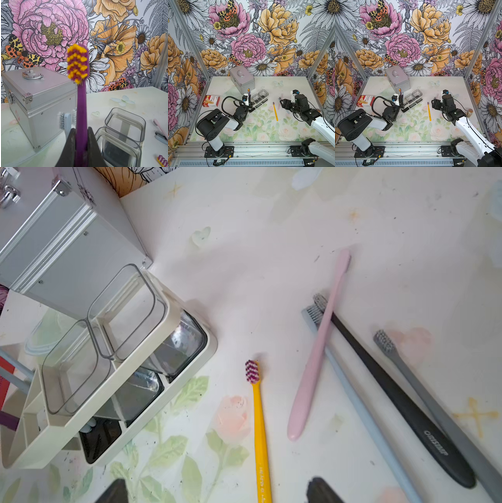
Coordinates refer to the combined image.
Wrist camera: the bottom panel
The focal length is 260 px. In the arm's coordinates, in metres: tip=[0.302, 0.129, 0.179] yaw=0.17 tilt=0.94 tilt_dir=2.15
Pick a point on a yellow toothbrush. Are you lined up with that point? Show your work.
Yellow toothbrush: pixel (260, 439)
Where the gripper would land if it went straight down: (308, 467)
Error right in the image ≈ -0.043 m
Error up in the image ≈ 0.022 m
Image right, in the arm's axes = (cos(yaw), sin(yaw)) = (cos(0.17), sin(0.17)) = (0.986, 0.169)
Image up, in the arm's axes = (-sin(yaw), cos(yaw)) = (-0.169, 0.986)
Move = error right × image right + error up × image up = -0.043 × (0.986, 0.169) + 0.022 × (-0.169, 0.986) = (-0.046, 0.014) m
New position = tip + move = (0.302, 0.129) + (-0.046, 0.014) = (0.256, 0.143) m
Distance to move = √((-0.046)² + 0.014²) = 0.048 m
Lined up (within 0.02 m)? 0.048 ≥ 0.02, so no
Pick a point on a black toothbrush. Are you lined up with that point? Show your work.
Black toothbrush: pixel (407, 411)
Where the gripper would land if it went straight down: (308, 467)
Error right in the image ≈ 0.083 m
Error up in the image ≈ 0.042 m
Image right, in the arm's axes = (cos(yaw), sin(yaw)) = (cos(0.17), sin(0.17)) = (0.986, 0.169)
Image up, in the arm's axes = (-sin(yaw), cos(yaw)) = (-0.169, 0.986)
Move = error right × image right + error up × image up = 0.083 × (0.986, 0.169) + 0.042 × (-0.169, 0.986) = (0.075, 0.055) m
New position = tip + move = (0.302, 0.129) + (0.075, 0.055) = (0.377, 0.184) m
Distance to move = √(0.075² + 0.055²) = 0.093 m
Lined up (within 0.02 m)? 0.093 ≥ 0.02, so no
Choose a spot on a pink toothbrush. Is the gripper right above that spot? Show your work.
Pink toothbrush: pixel (315, 358)
Where the gripper would land if it went straight down: (308, 467)
Error right in the image ≈ 0.018 m
Error up in the image ≈ 0.091 m
Image right, in the arm's axes = (cos(yaw), sin(yaw)) = (cos(0.17), sin(0.17)) = (0.986, 0.169)
Image up, in the arm's axes = (-sin(yaw), cos(yaw)) = (-0.169, 0.986)
Move = error right × image right + error up × image up = 0.018 × (0.986, 0.169) + 0.091 × (-0.169, 0.986) = (0.002, 0.093) m
New position = tip + move = (0.302, 0.129) + (0.002, 0.093) = (0.304, 0.222) m
Distance to move = √(0.002² + 0.093²) = 0.093 m
Lined up (within 0.02 m)? 0.093 ≥ 0.02, so no
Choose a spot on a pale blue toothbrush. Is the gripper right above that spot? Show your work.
Pale blue toothbrush: pixel (0, 369)
Where the gripper would land if it went straight down: (308, 467)
Error right in the image ≈ -0.275 m
Error up in the image ≈ 0.081 m
Image right, in the arm's axes = (cos(yaw), sin(yaw)) = (cos(0.17), sin(0.17)) = (0.986, 0.169)
Image up, in the arm's axes = (-sin(yaw), cos(yaw)) = (-0.169, 0.986)
Move = error right × image right + error up × image up = -0.275 × (0.986, 0.169) + 0.081 × (-0.169, 0.986) = (-0.285, 0.033) m
New position = tip + move = (0.302, 0.129) + (-0.285, 0.033) = (0.017, 0.162) m
Distance to move = √((-0.285)² + 0.033²) = 0.287 m
Lined up (within 0.02 m)? 0.287 ≥ 0.02, so no
